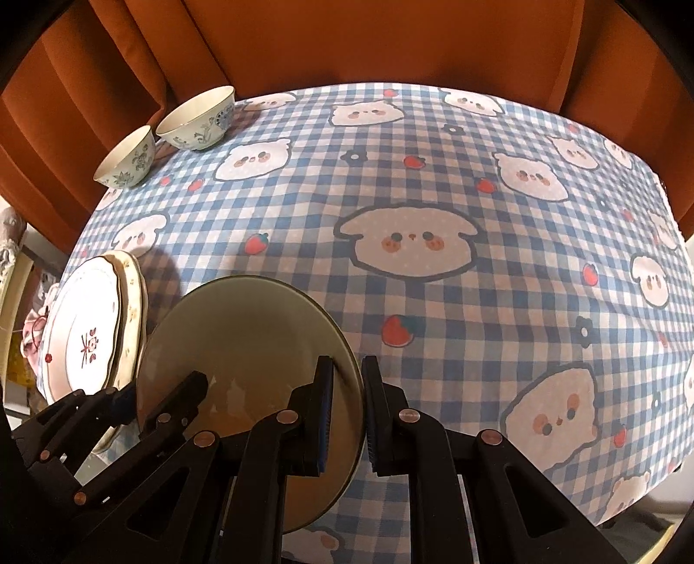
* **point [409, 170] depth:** 24.5 cm
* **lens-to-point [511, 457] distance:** 5.3 cm
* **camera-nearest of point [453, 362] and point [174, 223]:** point [453, 362]
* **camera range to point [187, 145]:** 27.1 cm
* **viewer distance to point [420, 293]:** 19.1 cm
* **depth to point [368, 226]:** 22.0 cm
